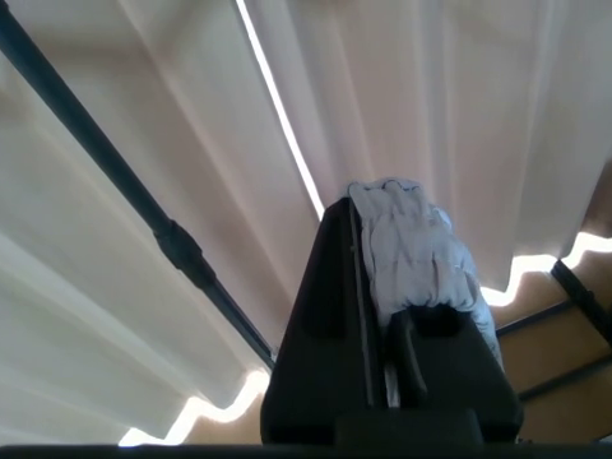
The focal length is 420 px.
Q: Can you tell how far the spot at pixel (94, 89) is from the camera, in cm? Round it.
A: 46
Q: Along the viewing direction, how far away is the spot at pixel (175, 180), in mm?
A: 593
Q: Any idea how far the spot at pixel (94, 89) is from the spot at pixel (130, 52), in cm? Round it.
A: 6
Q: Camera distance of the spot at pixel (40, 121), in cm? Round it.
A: 50
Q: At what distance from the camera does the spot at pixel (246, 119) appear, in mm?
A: 537
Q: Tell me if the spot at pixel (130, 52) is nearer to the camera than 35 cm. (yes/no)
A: No
